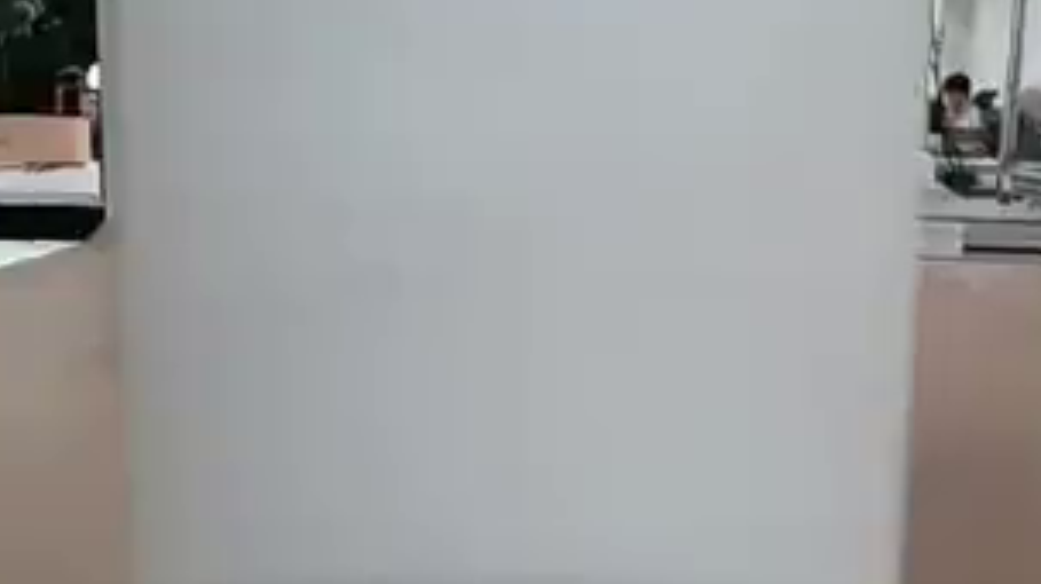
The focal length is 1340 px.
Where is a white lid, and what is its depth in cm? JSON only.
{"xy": [517, 269], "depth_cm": 9.0}
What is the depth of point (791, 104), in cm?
9.4
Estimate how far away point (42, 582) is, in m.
0.367
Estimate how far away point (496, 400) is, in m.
0.091
